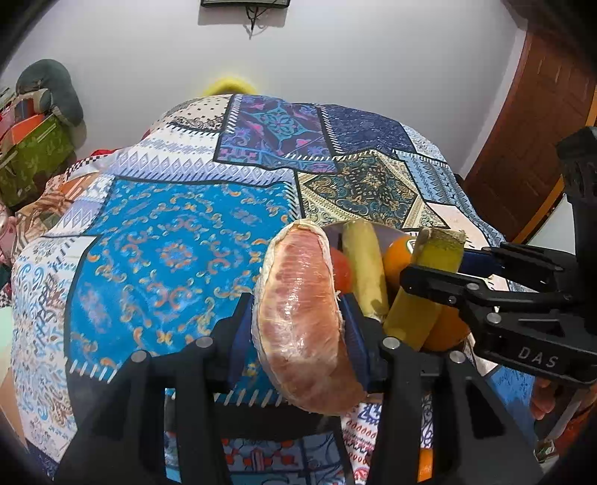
1. How far does the camera sit from the surface at (x=390, y=135) (mm)? Answer in a sentence.
The camera's distance to the surface at (x=390, y=135) comes out to 450 mm.
2. Can you estimate how far the wrapped pink fruit wedge seen at (x=302, y=316) is from the surface at (x=383, y=297) (mm)? Answer in a sentence.
From the surface at (x=383, y=297) to the wrapped pink fruit wedge seen at (x=302, y=316) it is 102 mm.
3. Please determine whether the surface at (x=375, y=161) is closer to the camera than the wrapped pink fruit wedge seen at (x=302, y=316).
No
